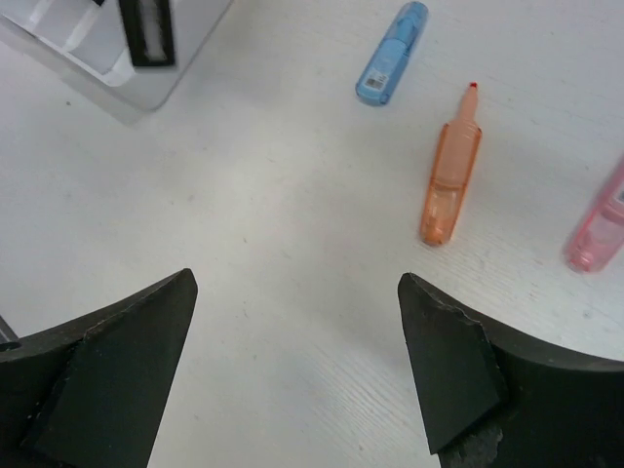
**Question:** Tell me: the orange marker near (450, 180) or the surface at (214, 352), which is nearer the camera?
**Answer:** the orange marker near (450, 180)

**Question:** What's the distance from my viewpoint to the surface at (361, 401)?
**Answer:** 10.0 inches

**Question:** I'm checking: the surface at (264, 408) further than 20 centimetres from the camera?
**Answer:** yep

